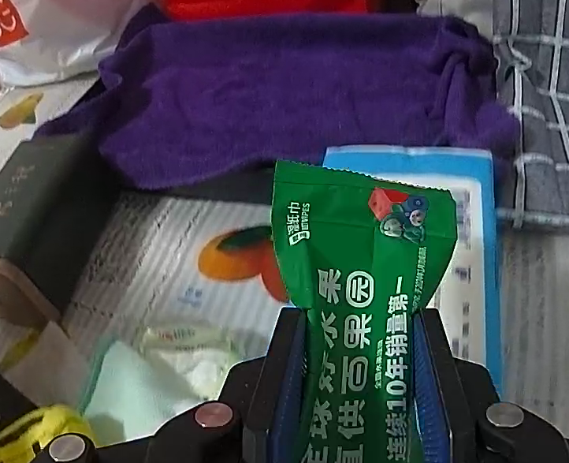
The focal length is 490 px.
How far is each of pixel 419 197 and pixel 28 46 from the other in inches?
19.90

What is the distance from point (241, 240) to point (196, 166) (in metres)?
0.055

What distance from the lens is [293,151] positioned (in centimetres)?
34.4

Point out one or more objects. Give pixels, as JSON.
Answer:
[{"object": "yellow plush toy", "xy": [35, 444]}]

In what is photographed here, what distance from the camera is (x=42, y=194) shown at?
0.931 feet

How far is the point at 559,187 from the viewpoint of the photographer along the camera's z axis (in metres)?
0.248

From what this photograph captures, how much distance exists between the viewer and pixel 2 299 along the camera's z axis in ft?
0.901

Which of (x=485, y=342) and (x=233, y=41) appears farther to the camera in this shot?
(x=233, y=41)

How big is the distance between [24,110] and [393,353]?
540 millimetres

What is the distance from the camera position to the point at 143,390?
210 millimetres

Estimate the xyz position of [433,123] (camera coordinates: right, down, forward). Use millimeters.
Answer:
(105, -77, 330)

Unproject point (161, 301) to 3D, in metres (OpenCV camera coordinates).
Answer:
(-0.075, 0.043, 0.290)

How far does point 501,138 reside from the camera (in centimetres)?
25.9

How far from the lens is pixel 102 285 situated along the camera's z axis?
30.9 cm

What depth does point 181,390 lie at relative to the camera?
217 mm

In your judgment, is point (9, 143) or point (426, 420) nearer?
point (426, 420)

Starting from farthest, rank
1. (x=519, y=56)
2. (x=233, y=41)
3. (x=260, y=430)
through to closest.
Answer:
(x=233, y=41), (x=519, y=56), (x=260, y=430)
